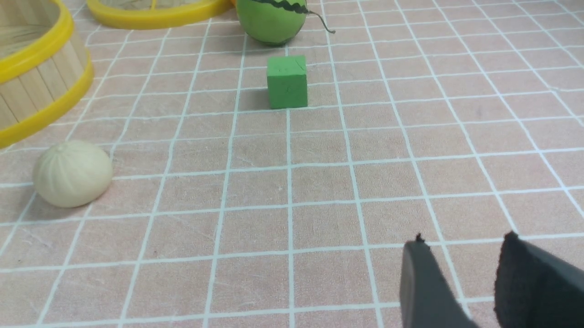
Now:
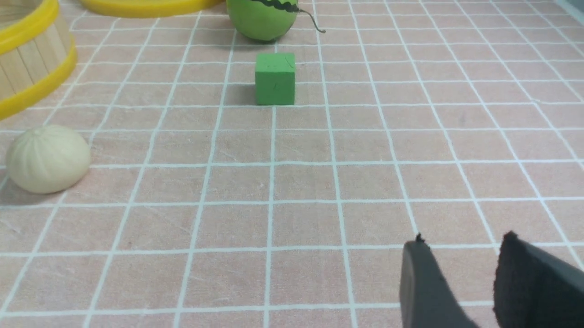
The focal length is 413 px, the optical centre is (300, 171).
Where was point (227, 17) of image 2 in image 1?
[237, 23]
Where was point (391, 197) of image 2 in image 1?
[410, 195]
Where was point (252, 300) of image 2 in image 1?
[277, 303]
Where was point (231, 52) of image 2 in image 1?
[242, 57]
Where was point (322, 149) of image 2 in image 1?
[337, 149]
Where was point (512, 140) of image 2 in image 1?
[531, 130]
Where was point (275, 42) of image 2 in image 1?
[285, 44]
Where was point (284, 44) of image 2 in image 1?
[294, 46]
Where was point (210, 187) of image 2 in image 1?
[229, 193]
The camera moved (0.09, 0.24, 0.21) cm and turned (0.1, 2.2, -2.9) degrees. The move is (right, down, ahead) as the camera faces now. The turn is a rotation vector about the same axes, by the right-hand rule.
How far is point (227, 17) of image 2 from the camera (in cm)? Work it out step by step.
Same point in image 1: (237, 23)
Lens distortion: small
With the camera's turn undone = (237, 23) rotated by (-0.1, -2.2, 2.9) degrees = (228, 19)
Shift in y = 19 - 17 = 2 px, too small to triangulate
Depth ≈ 50.8 cm
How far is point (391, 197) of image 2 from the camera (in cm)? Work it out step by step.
Same point in image 1: (410, 195)
Lens distortion: small
With the camera's turn undone = (410, 195) rotated by (-0.1, -2.2, 2.9) degrees = (392, 201)
Shift in y = 201 - 197 = 4 px, too small to triangulate
Depth ≈ 29.7 cm
